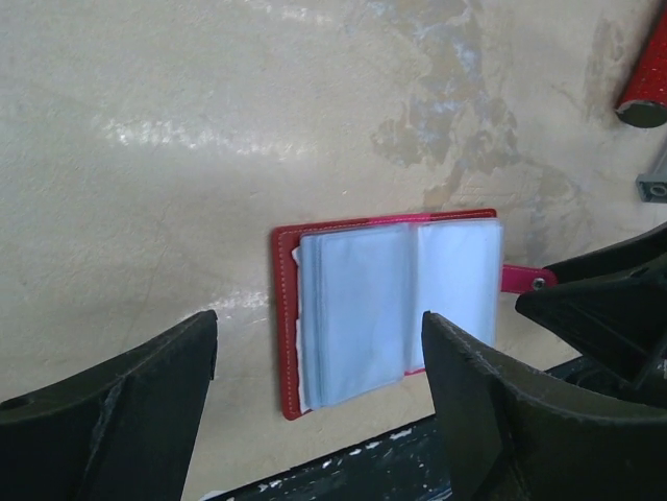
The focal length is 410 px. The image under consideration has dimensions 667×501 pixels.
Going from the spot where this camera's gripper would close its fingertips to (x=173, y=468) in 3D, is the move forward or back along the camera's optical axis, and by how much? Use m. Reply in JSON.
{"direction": "back", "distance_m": 0.041}

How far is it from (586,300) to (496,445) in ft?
0.630

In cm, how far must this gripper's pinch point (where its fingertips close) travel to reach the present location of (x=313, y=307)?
5.7

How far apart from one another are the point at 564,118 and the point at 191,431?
0.331 metres

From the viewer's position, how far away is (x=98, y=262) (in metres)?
0.161

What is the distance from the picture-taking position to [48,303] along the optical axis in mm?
155

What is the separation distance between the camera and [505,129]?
27.8cm

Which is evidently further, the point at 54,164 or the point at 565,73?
the point at 565,73

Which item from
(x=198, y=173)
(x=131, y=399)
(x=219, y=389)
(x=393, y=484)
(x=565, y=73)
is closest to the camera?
(x=131, y=399)

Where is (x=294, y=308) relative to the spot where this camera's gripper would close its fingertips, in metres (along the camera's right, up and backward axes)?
(-0.015, -0.003, -0.056)

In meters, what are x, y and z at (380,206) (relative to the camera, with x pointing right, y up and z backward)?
(0.023, 0.027, -0.232)

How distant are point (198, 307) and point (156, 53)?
0.108m

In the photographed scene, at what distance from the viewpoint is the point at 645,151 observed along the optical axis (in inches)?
15.44

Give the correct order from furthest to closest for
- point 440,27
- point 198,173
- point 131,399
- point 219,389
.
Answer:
point 440,27 > point 219,389 > point 198,173 > point 131,399

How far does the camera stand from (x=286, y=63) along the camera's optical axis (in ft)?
0.619

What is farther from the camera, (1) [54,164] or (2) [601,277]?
(2) [601,277]

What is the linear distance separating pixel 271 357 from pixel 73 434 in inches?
5.75

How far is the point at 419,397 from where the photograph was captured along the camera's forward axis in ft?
0.909

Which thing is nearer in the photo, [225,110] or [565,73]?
[225,110]

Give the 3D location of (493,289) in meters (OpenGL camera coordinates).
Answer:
(0.099, -0.023, -0.261)

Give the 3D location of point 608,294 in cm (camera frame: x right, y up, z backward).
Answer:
(15.1, -2.3, -22.7)

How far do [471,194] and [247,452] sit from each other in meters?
0.207

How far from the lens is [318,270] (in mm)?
203

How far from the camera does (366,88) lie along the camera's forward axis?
0.214m

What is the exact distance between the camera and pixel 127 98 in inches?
6.20

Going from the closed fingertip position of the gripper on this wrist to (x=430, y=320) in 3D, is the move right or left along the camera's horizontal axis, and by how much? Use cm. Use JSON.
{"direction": "right", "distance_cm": 3.9}

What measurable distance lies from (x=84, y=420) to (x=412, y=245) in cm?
18.9
